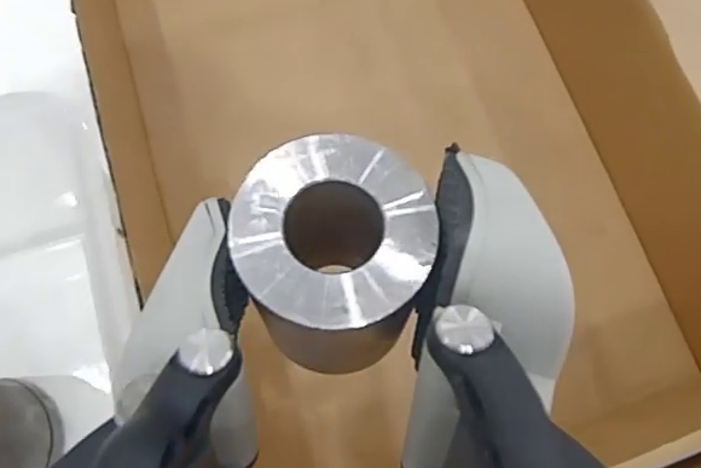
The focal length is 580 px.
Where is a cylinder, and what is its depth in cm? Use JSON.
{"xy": [340, 299], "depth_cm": 10.1}
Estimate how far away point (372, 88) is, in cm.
27.8
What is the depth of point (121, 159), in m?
0.209
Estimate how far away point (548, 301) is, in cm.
9.8
